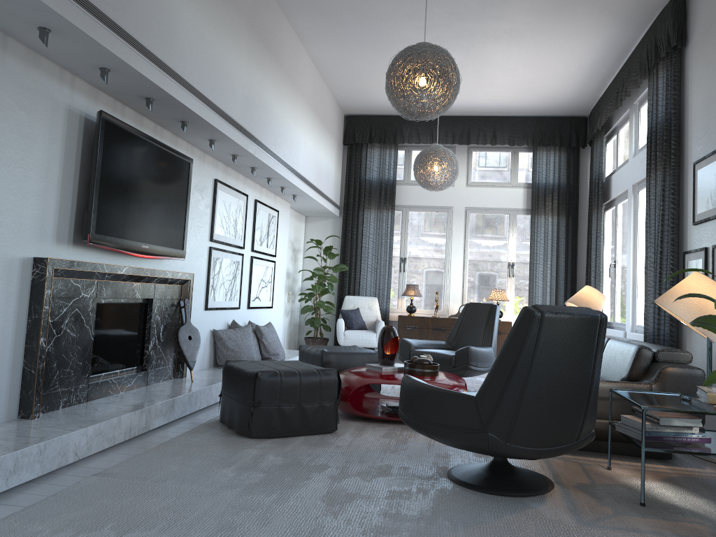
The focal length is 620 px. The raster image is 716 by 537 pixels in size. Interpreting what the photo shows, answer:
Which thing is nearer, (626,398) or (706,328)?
(706,328)

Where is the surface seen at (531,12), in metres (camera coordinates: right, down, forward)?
(1.49, -1.97, 5.30)

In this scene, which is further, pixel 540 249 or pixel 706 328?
pixel 540 249

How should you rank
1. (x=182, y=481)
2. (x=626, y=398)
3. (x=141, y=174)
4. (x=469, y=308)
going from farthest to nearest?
(x=469, y=308), (x=141, y=174), (x=626, y=398), (x=182, y=481)

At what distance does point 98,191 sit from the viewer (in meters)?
3.31

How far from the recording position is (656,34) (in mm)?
5181

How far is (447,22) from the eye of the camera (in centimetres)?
555

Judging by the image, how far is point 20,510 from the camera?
2.16m

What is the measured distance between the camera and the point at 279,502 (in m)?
2.39

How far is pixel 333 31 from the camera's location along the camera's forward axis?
5.87 metres

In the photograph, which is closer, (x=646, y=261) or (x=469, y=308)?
(x=646, y=261)

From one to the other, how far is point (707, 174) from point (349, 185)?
4896mm

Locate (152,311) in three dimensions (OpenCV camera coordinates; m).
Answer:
(-1.37, 0.45, 4.11)

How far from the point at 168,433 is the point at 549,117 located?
6.41 metres

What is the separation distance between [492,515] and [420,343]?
3451mm

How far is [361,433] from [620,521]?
164 cm

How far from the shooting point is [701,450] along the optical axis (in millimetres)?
2623

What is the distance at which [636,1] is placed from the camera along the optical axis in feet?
16.4

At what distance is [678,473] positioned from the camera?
3.17 metres

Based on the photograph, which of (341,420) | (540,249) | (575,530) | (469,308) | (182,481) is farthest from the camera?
(540,249)

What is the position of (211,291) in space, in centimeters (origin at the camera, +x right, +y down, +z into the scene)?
(-121, 39, 514)

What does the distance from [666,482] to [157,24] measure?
136 inches

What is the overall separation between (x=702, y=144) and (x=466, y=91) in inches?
130
